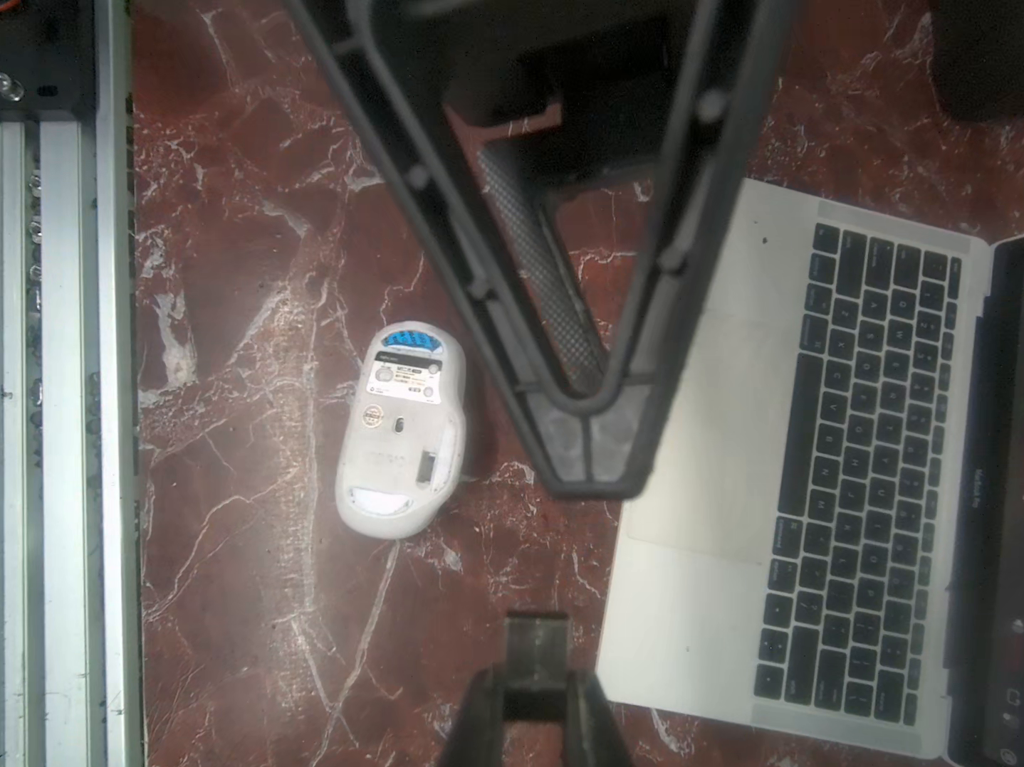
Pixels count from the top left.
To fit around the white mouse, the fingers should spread 63 mm.
